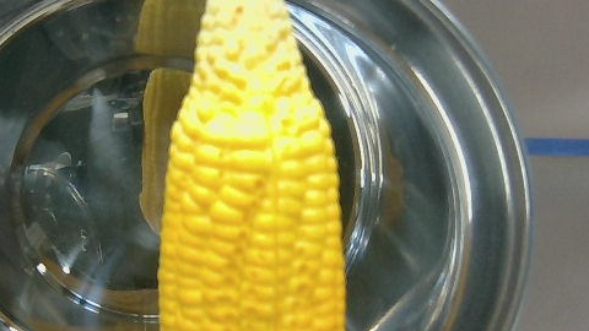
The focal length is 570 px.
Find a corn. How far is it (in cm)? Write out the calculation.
Pixel: (252, 256)
Edges: (163, 215), (339, 215)
Span in pixels = 339 − 163 = 176 px
True span ≈ 4.5 cm
Depth = focal length × true span / span in pixels = 570 × 4.5 / 176 = 14.6 cm
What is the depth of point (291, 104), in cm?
13.7
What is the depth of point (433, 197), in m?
0.210
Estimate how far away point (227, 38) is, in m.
0.137
